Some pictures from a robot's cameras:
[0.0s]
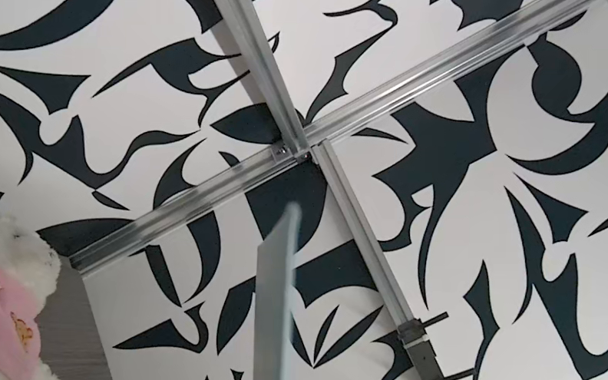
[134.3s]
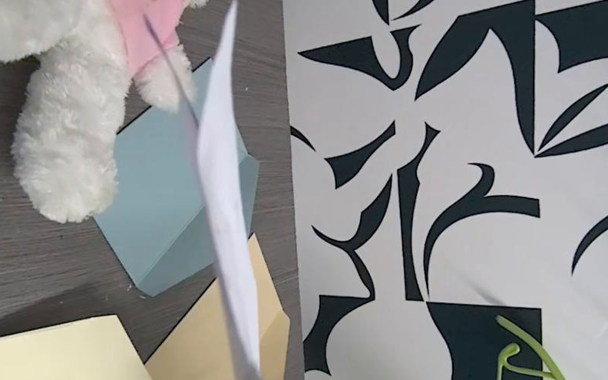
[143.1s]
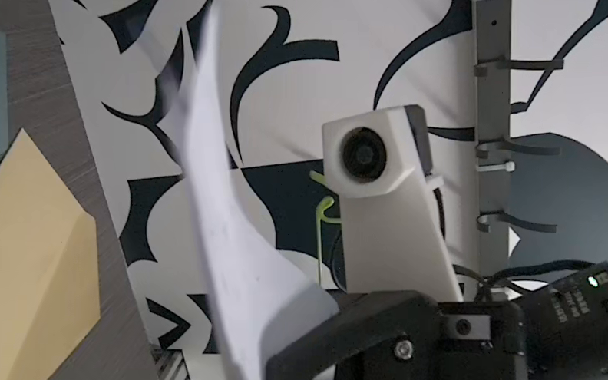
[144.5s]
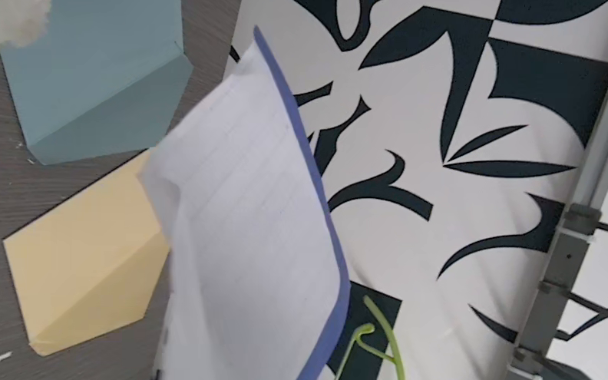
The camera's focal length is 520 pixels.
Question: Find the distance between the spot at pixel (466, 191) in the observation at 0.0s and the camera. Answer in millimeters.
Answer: 823 millimeters.

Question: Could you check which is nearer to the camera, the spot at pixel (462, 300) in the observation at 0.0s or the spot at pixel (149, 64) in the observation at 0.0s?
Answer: The spot at pixel (149, 64) in the observation at 0.0s.

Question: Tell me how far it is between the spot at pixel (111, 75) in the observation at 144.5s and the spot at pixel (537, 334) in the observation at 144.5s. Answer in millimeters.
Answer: 515 millimeters.

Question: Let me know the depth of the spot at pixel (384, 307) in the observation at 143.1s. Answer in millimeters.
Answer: 177 millimeters.

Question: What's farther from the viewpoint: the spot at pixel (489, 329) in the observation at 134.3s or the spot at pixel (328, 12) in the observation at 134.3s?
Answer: The spot at pixel (328, 12) in the observation at 134.3s.

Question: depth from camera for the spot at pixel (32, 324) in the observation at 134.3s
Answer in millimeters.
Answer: 358 millimeters.

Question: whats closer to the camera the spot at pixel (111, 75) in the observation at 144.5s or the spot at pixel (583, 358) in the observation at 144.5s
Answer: The spot at pixel (111, 75) in the observation at 144.5s.

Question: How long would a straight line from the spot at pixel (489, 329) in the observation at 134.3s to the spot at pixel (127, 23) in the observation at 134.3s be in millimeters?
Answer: 522 millimeters.

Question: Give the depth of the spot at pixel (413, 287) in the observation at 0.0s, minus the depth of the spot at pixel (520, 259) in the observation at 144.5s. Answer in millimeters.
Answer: 173 millimeters.

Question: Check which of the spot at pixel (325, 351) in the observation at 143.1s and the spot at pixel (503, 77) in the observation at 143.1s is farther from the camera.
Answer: The spot at pixel (503, 77) in the observation at 143.1s.

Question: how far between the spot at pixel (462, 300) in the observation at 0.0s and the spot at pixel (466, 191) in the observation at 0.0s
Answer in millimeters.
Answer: 158 millimeters.

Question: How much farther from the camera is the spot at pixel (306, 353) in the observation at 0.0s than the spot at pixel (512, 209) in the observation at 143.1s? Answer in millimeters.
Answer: 190 millimeters.

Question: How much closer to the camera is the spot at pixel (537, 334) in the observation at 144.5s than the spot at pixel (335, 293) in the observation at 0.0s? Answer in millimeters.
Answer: 221 millimeters.

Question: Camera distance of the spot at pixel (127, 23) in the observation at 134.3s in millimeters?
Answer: 356 millimeters.

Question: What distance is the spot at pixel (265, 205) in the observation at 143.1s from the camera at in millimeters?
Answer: 642 millimeters.

